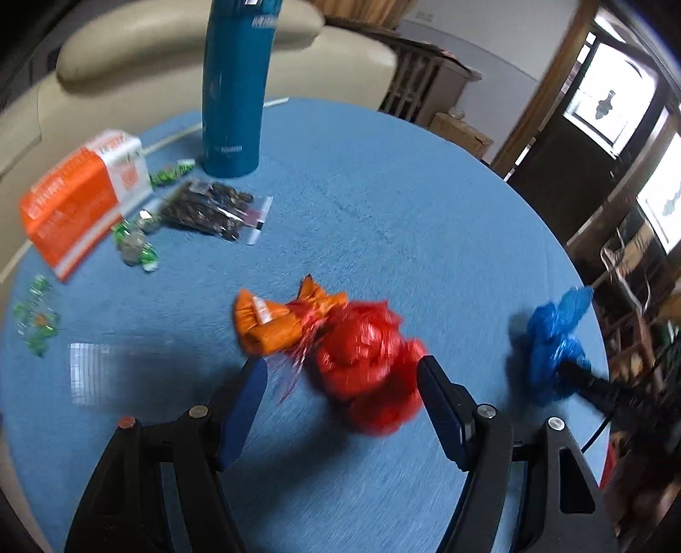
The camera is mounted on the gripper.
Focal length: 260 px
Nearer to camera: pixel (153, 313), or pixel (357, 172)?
pixel (153, 313)

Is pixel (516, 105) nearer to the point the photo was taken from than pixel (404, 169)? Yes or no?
no

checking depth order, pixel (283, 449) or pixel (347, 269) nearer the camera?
pixel (283, 449)

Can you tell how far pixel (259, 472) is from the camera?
4.6 inches

